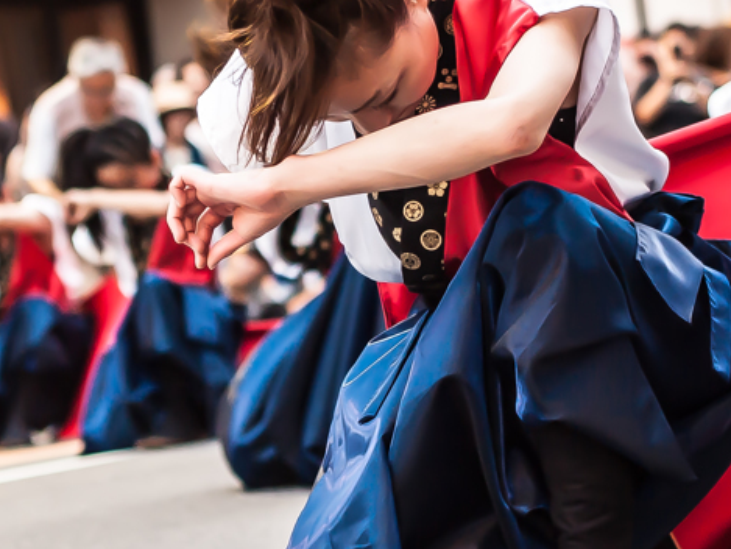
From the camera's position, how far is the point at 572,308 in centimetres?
276

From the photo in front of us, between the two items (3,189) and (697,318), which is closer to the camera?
(697,318)

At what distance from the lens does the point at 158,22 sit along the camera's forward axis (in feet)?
55.8

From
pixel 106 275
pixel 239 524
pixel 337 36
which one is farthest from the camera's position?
pixel 106 275

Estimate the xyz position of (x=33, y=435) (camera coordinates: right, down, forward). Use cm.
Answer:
(-155, 75, 888)

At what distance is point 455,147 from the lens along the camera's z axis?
8.71ft

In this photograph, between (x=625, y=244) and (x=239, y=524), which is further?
(x=239, y=524)

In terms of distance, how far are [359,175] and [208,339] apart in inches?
207

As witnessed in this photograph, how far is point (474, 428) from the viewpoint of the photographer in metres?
2.84

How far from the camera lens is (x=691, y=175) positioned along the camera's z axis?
3.58 m

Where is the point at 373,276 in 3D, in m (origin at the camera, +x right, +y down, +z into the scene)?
(0.01, 0.00, 3.23)

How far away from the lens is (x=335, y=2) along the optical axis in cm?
270

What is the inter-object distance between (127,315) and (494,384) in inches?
207

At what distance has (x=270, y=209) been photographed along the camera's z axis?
8.67 feet

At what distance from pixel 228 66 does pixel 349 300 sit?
106 inches

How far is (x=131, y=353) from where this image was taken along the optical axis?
25.9ft

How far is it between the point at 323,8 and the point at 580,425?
2.29 ft

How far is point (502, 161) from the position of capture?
2825 millimetres

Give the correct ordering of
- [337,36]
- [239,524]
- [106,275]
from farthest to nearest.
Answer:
[106,275] > [239,524] > [337,36]

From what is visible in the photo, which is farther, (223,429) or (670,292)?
(223,429)

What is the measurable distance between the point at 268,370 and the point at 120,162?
2518 mm

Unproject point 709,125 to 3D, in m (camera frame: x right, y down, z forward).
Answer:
(0.64, -0.28, 3.57)

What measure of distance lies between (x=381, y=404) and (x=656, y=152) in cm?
65
